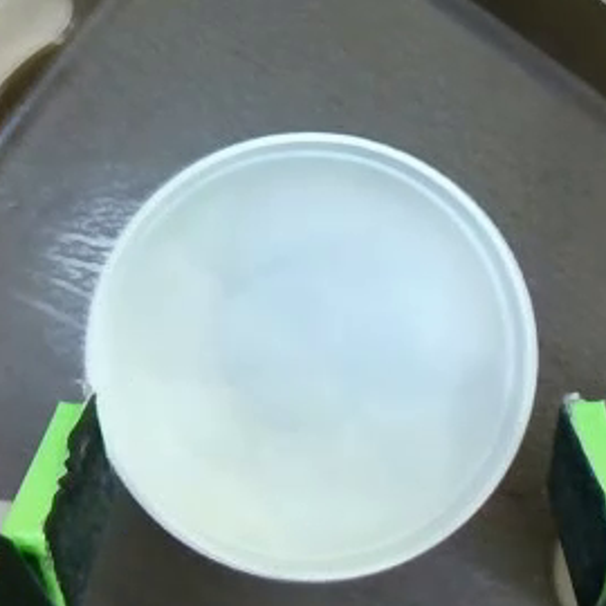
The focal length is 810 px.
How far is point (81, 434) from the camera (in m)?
0.125
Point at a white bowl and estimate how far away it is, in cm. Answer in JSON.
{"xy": [315, 333], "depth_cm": 23.1}
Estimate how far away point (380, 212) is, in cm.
22.1
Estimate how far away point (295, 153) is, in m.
0.213
